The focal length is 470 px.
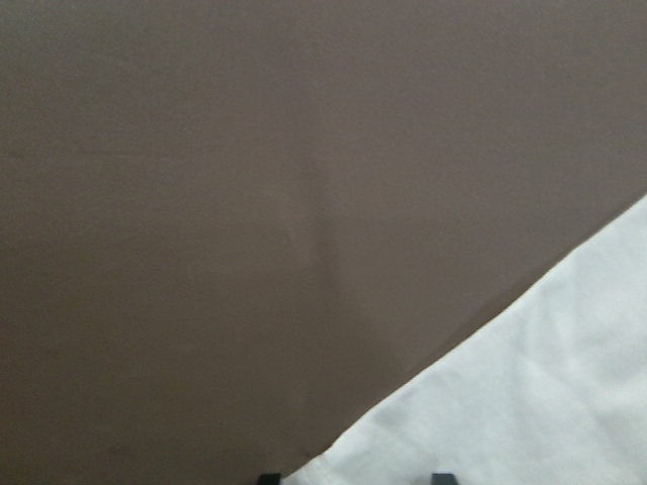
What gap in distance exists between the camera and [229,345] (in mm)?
150

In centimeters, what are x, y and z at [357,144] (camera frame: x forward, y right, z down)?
(14.6, 1.0, -3.1)

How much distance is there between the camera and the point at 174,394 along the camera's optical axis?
0.151 meters

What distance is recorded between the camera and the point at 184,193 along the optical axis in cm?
14.6

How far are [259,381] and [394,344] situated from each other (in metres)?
0.045

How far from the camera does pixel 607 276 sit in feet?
0.491

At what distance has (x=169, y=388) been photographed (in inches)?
5.94

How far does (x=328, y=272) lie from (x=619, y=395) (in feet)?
0.339

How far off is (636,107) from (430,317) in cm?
9.2

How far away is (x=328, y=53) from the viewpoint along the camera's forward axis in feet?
0.470

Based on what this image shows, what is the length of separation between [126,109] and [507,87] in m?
0.117

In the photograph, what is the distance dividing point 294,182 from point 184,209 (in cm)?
3.5

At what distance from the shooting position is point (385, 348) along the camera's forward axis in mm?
151

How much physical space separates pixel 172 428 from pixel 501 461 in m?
0.108

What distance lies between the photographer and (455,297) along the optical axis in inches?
5.92

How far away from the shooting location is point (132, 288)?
148 mm

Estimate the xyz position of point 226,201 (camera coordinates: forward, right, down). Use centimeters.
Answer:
(14.6, -3.0, -1.4)

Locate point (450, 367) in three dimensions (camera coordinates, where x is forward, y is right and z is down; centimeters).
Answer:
(15.1, 4.1, 3.9)
